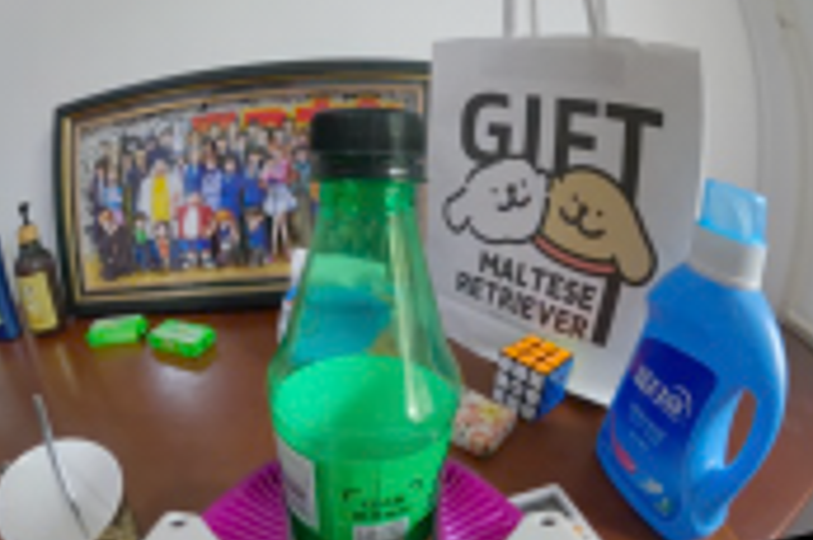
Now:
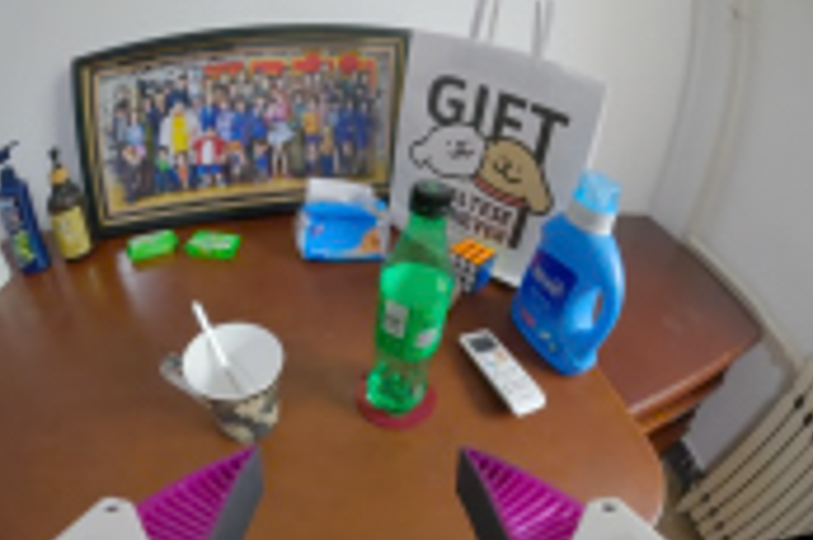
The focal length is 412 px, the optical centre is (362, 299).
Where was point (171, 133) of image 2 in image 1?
[151, 198]
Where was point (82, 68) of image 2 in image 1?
[64, 118]
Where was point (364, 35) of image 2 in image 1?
[379, 71]
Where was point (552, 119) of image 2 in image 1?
[637, 122]
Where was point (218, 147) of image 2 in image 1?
[204, 217]
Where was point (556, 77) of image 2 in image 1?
[630, 57]
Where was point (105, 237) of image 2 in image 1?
[79, 315]
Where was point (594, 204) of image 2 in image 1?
[736, 232]
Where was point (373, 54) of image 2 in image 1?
[394, 96]
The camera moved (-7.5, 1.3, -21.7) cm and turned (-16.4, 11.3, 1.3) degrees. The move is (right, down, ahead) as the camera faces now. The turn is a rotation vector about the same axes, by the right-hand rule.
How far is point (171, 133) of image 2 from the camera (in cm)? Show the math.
Match in image 1: (151, 198)
Lens distortion: too large to triangulate
Depth by eye ≈ 62.4 cm
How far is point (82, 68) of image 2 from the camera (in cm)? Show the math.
Match in image 1: (64, 118)
Lens distortion: too large to triangulate
Depth by eye ≈ 48.8 cm
